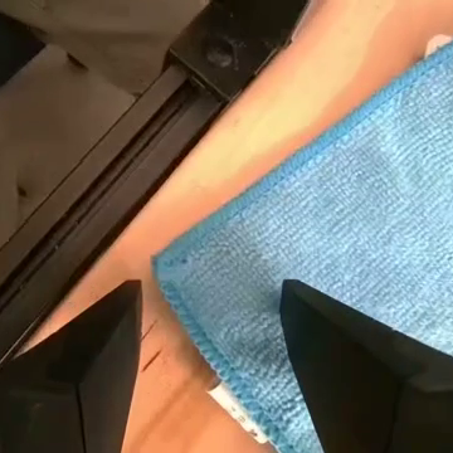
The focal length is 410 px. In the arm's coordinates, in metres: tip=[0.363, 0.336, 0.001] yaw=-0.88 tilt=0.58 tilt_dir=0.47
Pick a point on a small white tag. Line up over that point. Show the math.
Small white tag: pixel (235, 405)
Where the gripper would land: (216, 297)
Error right in the image ≈ 0.005 m
Error up in the image ≈ -0.028 m
Image right, in the arm's axes = (cos(yaw), sin(yaw)) = (cos(-0.88), sin(-0.88)) = (0.637, -0.771)
Image up, in the arm's axes = (-sin(yaw), cos(yaw)) = (0.771, 0.637)
Move = error right × image right + error up × image up = 0.005 × (0.637, -0.771) + (-0.028) × (0.771, 0.637) = (-0.018, -0.022) m
New position = tip + move = (0.363, 0.336) + (-0.018, -0.022) = (0.345, 0.314) m
Distance to move = √((-0.018)² + (-0.022)²) = 0.028 m
Lined up to begin with (within 0.02 m)? 0.028 ≥ 0.02, so no
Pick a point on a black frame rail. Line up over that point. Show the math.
Black frame rail: pixel (82, 215)
Where the gripper would land: (216, 297)
Error right in the image ≈ -0.036 m
Error up in the image ≈ 0.021 m
Image right, in the arm's axes = (cos(yaw), sin(yaw)) = (cos(-0.88), sin(-0.88)) = (0.637, -0.771)
Image up, in the arm's axes = (-sin(yaw), cos(yaw)) = (0.771, 0.637)
Move = error right × image right + error up × image up = -0.036 × (0.637, -0.771) + 0.021 × (0.771, 0.637) = (-0.007, 0.041) m
New position = tip + move = (0.363, 0.336) + (-0.007, 0.041) = (0.356, 0.377) m
Distance to move = √((-0.007)² + 0.041²) = 0.042 m
Lined up to begin with (within 0.02 m)? 0.042 ≥ 0.02, so no
